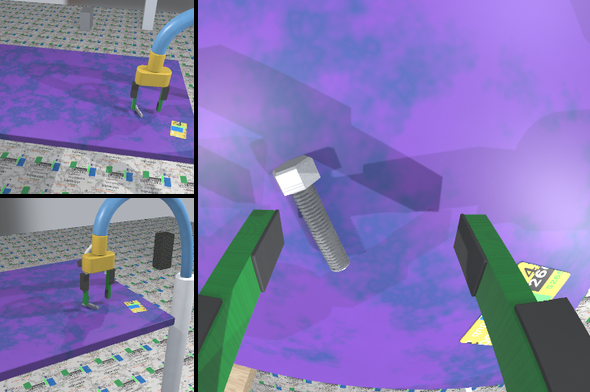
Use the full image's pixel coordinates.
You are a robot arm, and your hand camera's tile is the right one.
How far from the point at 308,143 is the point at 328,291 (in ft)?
0.31

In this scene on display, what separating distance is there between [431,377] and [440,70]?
0.25m

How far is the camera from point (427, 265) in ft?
0.54

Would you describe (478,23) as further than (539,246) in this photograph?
No

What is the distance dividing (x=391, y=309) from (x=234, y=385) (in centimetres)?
167.9

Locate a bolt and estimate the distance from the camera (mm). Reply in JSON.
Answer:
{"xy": [311, 208], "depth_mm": 127}

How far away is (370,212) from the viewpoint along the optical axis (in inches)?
5.75

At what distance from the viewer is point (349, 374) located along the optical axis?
0.22 metres

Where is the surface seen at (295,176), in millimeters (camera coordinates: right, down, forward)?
(-42, -8, 115)

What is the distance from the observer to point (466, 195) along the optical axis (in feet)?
0.47

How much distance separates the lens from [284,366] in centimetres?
21.3

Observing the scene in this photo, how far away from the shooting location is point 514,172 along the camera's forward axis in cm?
14.0

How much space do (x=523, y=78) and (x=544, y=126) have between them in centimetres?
2.8

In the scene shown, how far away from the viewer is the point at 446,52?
113mm

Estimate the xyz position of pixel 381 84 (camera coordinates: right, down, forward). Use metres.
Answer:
(-0.005, -0.049, 0.119)

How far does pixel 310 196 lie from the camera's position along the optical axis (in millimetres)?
126
